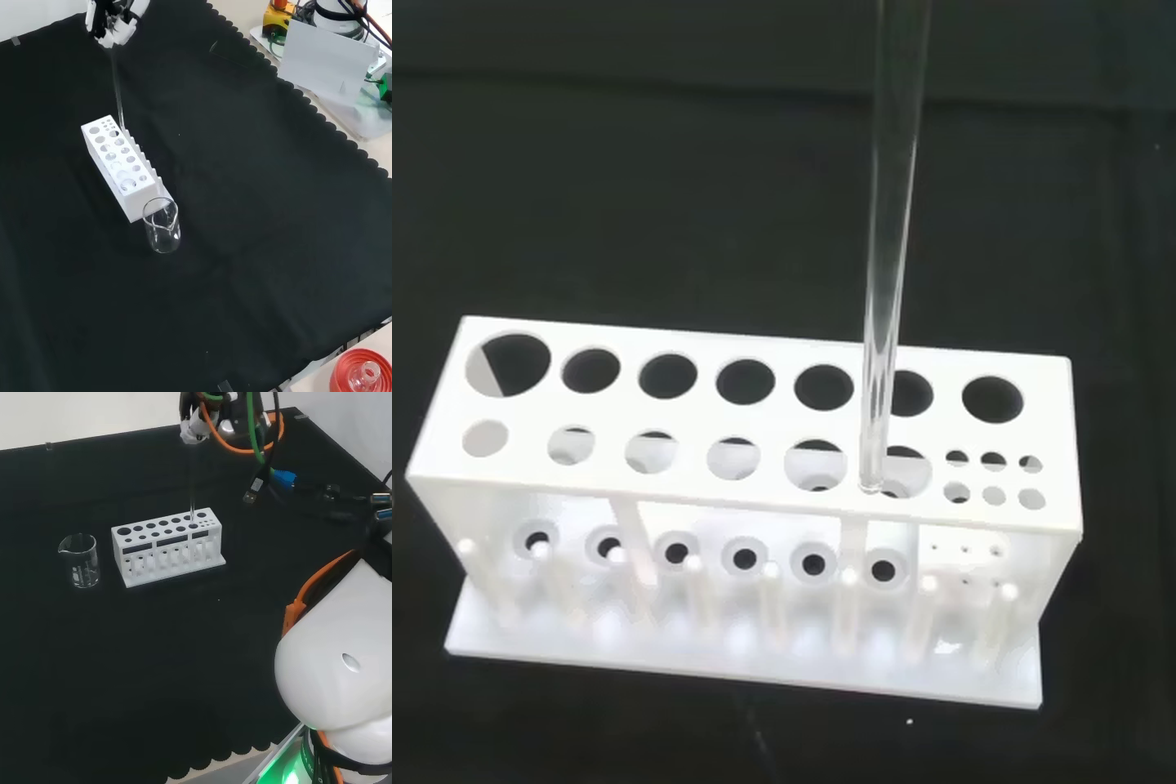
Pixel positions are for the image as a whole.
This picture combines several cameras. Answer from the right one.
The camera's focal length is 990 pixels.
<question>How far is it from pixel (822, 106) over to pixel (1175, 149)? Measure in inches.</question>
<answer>7.8 in</answer>
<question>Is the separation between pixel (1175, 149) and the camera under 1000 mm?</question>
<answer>yes</answer>
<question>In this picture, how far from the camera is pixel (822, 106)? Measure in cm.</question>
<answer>57.9 cm</answer>
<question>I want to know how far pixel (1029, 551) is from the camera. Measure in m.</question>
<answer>0.368 m</answer>
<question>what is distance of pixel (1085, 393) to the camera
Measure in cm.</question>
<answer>46.5 cm</answer>
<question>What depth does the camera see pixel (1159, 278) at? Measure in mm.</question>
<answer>503 mm</answer>
